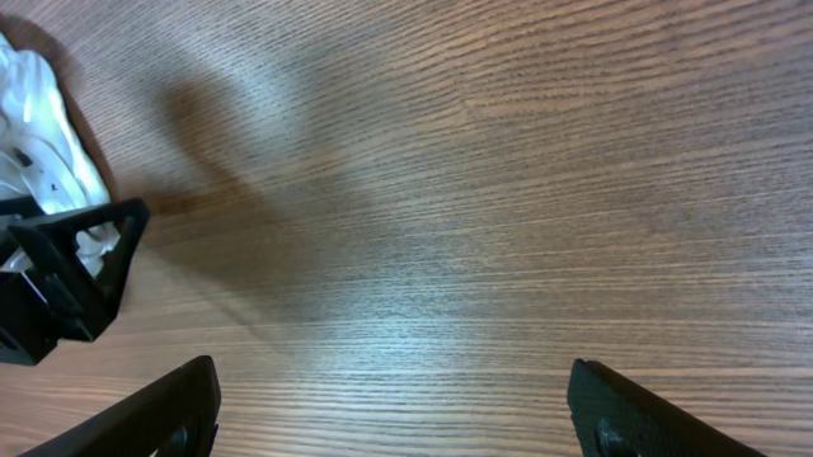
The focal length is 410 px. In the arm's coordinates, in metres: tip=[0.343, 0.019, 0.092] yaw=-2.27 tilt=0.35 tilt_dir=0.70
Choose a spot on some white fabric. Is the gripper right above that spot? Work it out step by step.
White fabric: pixel (48, 172)
Spot straight below the gripper: (482, 226)
Offset right in the picture ≈ -0.293 m
Offset up in the picture ≈ 0.002 m
Picture right, in the arm's axes = (cos(yaw), sin(yaw)) = (cos(-2.27), sin(-2.27)) = (-0.644, -0.765)
Picture up, in the arm's axes = (-sin(yaw), cos(yaw)) = (0.765, -0.644)
Move = offset right × picture right + offset up × picture up = -0.293 × (-0.644, -0.765) + 0.002 × (0.765, -0.644) = (0.190, 0.223) m
Target = tip + move = (0.343, 0.019) + (0.190, 0.223) = (0.533, 0.242) m
Length of the move = √(0.190² + 0.223²) = 0.293 m
Lined up (within 0.02 m)? 0.293 ≥ 0.02, so no
